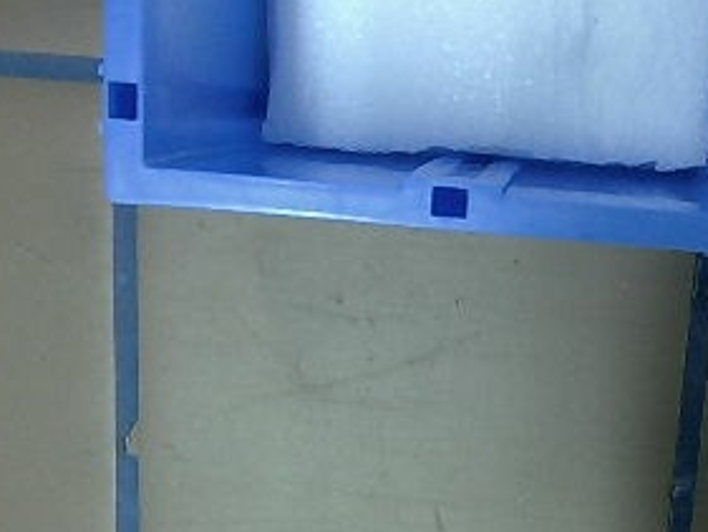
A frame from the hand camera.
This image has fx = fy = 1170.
Checking: how far is the spot at column 157, row 452 from my camera right now?
Roughly 50.6 cm from the viewpoint.
Please tell me the depth of the spot at column 217, row 230 as seen from the camera.
Roughly 48.8 cm from the viewpoint.
Tell me the distance between the camera and the spot at column 134, row 298.
Looks like 49.7 cm.
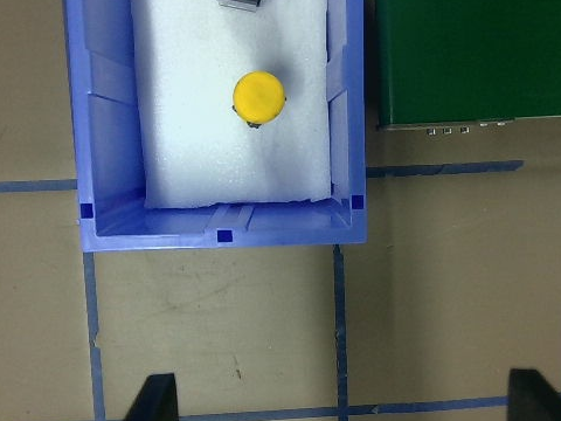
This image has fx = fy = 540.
Checking: how far is the spot at column 338, row 62 from my camera right now?
Roughly 41.8 cm from the viewpoint.
Please tell me the depth of the spot at column 69, row 397 as seen from the camera.
Roughly 53.3 cm from the viewpoint.
Tell me the distance between the camera and the spot at column 103, row 311.
Looks like 52.2 cm.
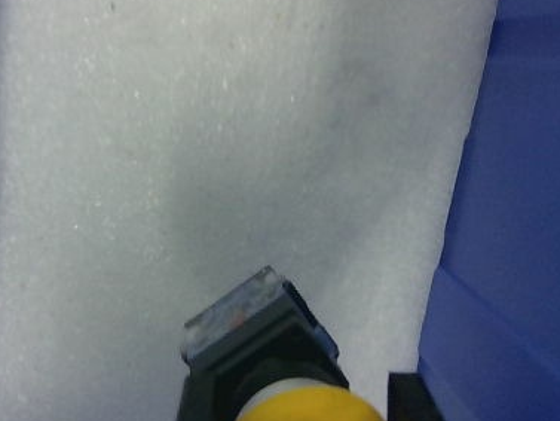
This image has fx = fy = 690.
Checking: how far is the spot at column 471, row 12 from my camera right now?
Roughly 23.4 cm from the viewpoint.
Please tell me the depth of the spot at column 507, row 124 as seen from the camera.
Roughly 22.2 cm from the viewpoint.
Tell me the distance between the camera and the spot at column 424, row 322.
Looks like 25.1 cm.
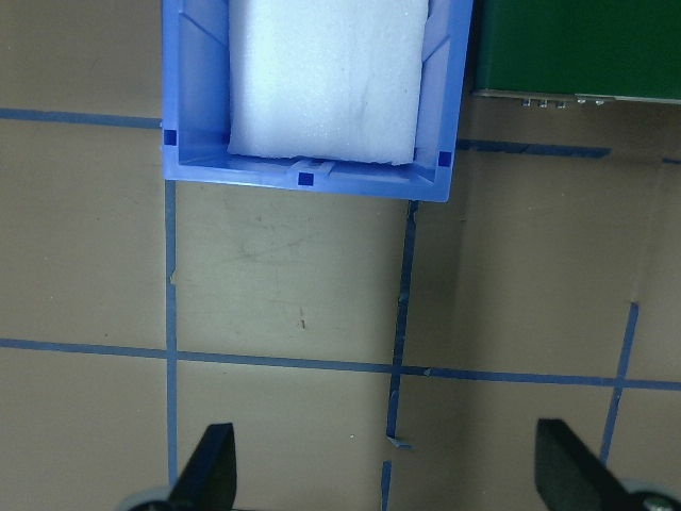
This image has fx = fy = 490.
Checking: how far is the spot at column 534, row 130 from my camera right now?
Roughly 46.0 cm from the viewpoint.
Please tell me the depth of the spot at column 235, row 164 as seen from the camera.
Roughly 37.2 cm from the viewpoint.
Tell me the distance between the camera and the spot at column 10, row 385.
Looks like 52.3 cm.
